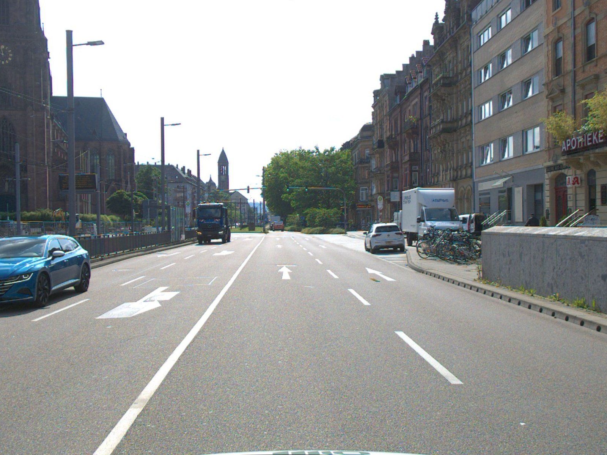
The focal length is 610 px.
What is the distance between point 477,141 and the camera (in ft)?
164

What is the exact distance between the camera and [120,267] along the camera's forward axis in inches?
983

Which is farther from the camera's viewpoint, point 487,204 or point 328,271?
point 487,204

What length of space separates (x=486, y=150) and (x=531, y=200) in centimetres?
823

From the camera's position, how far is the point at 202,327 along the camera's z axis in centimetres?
959

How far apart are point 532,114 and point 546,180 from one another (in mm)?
4591

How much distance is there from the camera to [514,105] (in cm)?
4238

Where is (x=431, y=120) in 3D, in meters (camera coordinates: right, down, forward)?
(13.42, -10.67, 64.53)

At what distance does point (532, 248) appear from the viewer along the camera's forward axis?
13.2m

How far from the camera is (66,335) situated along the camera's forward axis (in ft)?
30.0

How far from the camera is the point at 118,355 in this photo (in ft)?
24.7

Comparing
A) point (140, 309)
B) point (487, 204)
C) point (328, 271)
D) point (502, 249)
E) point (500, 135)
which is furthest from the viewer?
point (487, 204)

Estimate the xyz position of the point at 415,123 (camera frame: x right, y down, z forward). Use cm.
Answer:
(1267, -1126, 6963)

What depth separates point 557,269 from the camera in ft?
39.5

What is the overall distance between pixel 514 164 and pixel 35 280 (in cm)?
3622

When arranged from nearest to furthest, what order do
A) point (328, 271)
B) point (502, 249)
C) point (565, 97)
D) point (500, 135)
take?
point (502, 249)
point (328, 271)
point (565, 97)
point (500, 135)

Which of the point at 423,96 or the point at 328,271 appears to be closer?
the point at 328,271

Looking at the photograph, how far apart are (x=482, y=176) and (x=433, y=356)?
43.7m

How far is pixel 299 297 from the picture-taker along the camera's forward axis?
44.1 ft

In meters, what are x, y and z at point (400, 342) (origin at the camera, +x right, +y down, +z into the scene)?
(1.31, 1.48, 8.32)

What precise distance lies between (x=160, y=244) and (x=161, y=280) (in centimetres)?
2365

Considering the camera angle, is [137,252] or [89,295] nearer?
[89,295]

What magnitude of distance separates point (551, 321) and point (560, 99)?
28.2 metres
